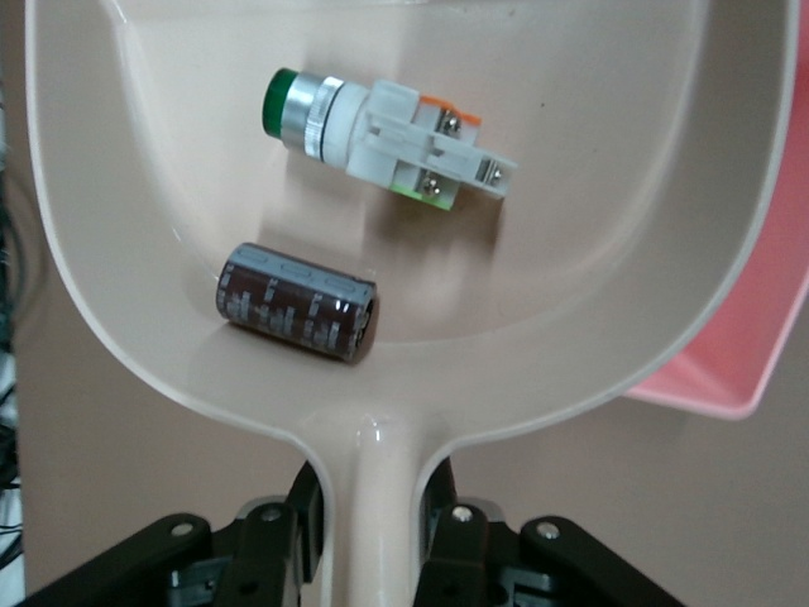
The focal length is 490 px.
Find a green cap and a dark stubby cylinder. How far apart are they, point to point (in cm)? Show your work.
Green cap: pixel (278, 103), depth ≈ 18.6 cm
Dark stubby cylinder: pixel (297, 301), depth ≈ 19.1 cm
Difference in the image plane ≈ 7.6 cm
Depth difference = 19.1 − 18.6 = 0.5 cm
Total distance = √(difference in the image plane² + depth difference²) = √(7.6² + 0.5²) = 7.6 cm
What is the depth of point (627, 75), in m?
0.187
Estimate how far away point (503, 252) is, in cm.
20.5
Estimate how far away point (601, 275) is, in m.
0.196
